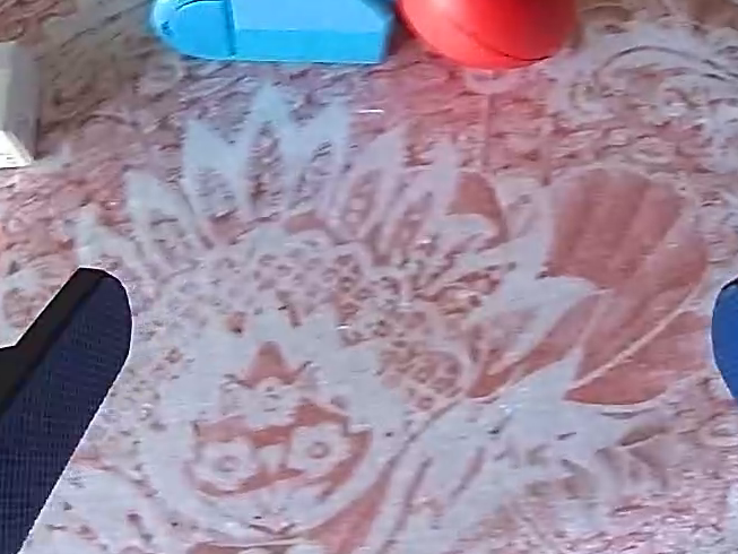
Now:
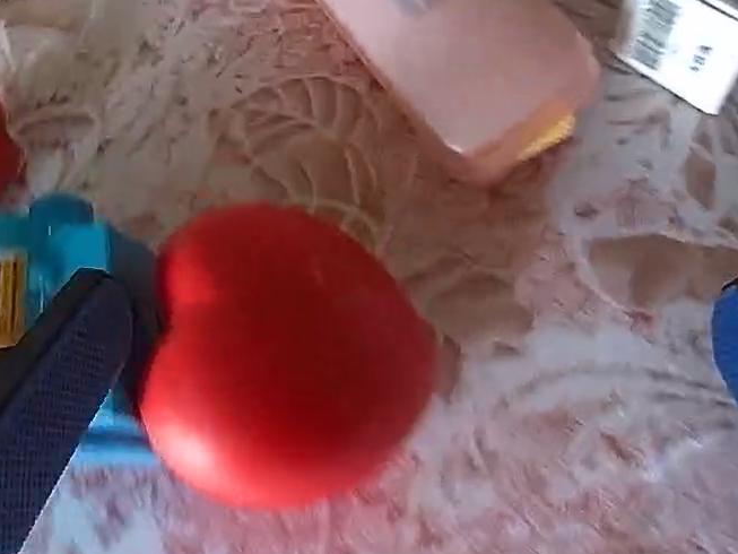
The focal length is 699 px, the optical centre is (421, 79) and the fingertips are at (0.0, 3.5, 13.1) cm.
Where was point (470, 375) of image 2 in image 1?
[589, 38]
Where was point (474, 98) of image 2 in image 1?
out of view
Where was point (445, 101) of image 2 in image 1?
out of view
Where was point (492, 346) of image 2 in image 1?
[604, 25]
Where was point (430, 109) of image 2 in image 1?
out of view
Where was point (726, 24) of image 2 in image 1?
out of view
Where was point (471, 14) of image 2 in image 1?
out of view
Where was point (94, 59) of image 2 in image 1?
out of view
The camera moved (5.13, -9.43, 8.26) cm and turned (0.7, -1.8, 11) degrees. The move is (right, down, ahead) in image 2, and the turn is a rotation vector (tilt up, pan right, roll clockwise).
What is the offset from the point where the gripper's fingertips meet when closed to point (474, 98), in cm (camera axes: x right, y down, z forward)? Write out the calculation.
In image 1: out of view, so can't triangulate
Estimated depth ≈ 16.5 cm
Right of the camera = (x − centre x) × depth / focal length = (474 − 421) × 16.5 / 699 = 1.3 cm
Down from the camera = (y − centre y) × depth / focal length = (98 − 79) × 16.5 / 699 = 0.4 cm
Offset = (right, down, depth) − fingertips = (1.3, 0.4, 16.5) − (0.0, 3.5, 13.1) = (1.3, -3.1, 3.4) cm
If I closed now, would that point be between the fingertips? no
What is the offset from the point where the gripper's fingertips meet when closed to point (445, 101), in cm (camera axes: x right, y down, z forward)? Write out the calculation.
In image 1: out of view, so can't triangulate
Estimated depth ≈ 16.6 cm
Right of the camera = (x − centre x) × depth / focal length = (445 − 421) × 16.6 / 699 = 0.6 cm
Down from the camera = (y − centre y) × depth / focal length = (101 − 79) × 16.6 / 699 = 0.5 cm
Offset = (right, down, depth) − fingertips = (0.6, 0.5, 16.6) − (0.0, 3.5, 13.1) = (0.6, -3.0, 3.5) cm
If I closed now, would that point be between the fingertips? no
